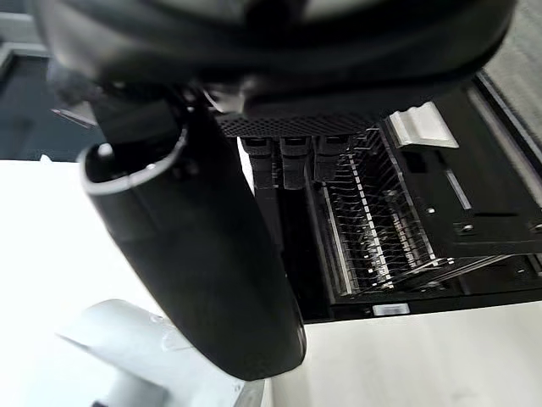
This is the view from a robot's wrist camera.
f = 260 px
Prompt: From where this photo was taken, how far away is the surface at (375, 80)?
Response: about 0.046 metres

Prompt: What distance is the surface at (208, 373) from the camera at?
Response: about 0.131 metres

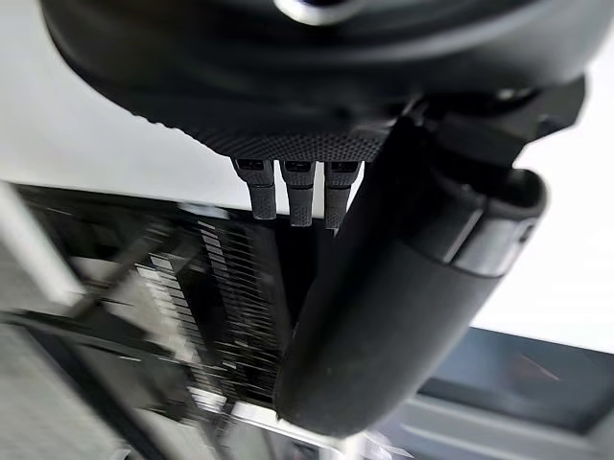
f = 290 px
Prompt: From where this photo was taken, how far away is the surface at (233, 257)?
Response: about 0.465 metres

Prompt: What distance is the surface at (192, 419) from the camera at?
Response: about 0.342 metres

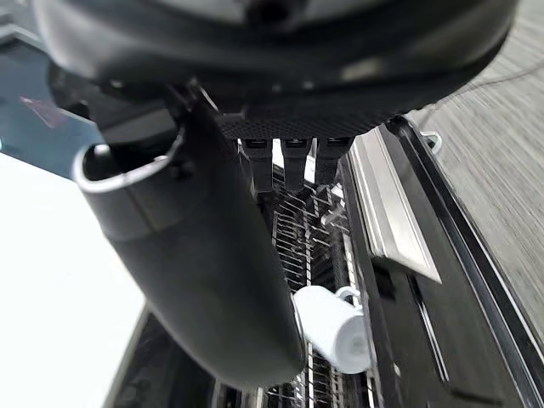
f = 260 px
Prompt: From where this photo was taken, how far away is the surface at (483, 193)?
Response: about 0.731 metres

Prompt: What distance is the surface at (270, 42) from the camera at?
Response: about 0.041 metres

